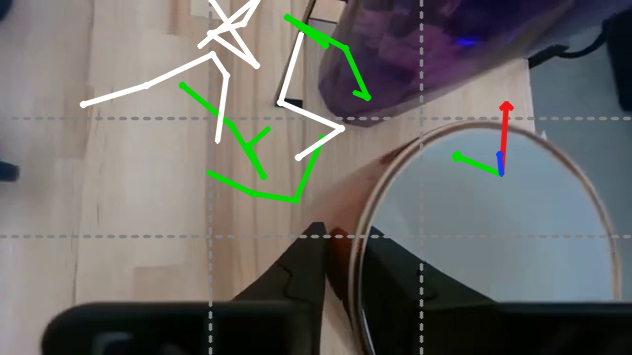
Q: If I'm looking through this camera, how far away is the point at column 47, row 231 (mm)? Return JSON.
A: {"value_mm": 288}
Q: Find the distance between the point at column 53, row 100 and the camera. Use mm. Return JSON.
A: {"value_mm": 305}
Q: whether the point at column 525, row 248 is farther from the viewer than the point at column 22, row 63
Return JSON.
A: {"value": false}
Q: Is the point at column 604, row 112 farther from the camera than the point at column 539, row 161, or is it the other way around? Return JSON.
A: {"value": "point at column 604, row 112"}
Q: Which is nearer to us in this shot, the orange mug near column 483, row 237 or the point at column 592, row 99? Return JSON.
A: {"value": "orange mug near column 483, row 237"}
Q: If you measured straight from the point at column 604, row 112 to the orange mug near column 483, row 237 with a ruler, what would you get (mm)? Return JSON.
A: {"value_mm": 2165}
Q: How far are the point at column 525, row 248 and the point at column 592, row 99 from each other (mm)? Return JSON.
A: {"value_mm": 2116}
